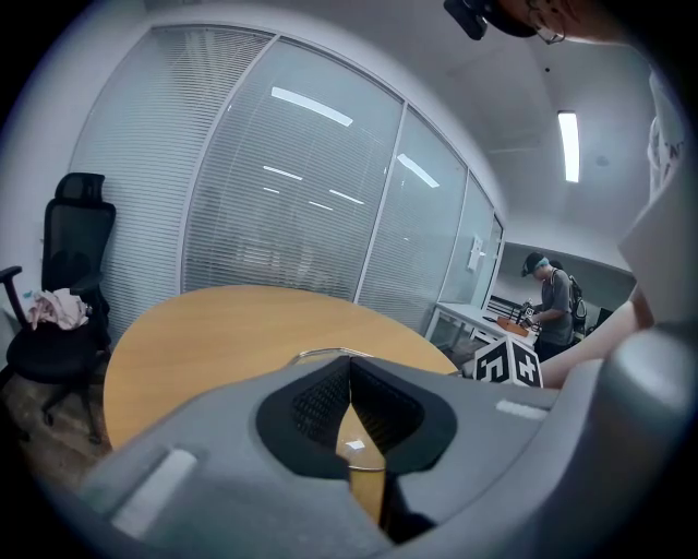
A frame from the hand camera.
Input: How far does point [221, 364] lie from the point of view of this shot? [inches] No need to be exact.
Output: 10 in from the camera.
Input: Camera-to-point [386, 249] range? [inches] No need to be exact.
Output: About 48 in from the camera.
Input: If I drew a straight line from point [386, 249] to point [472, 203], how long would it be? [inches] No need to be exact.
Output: Somewhere around 61 in.
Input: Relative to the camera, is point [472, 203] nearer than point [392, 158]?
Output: no
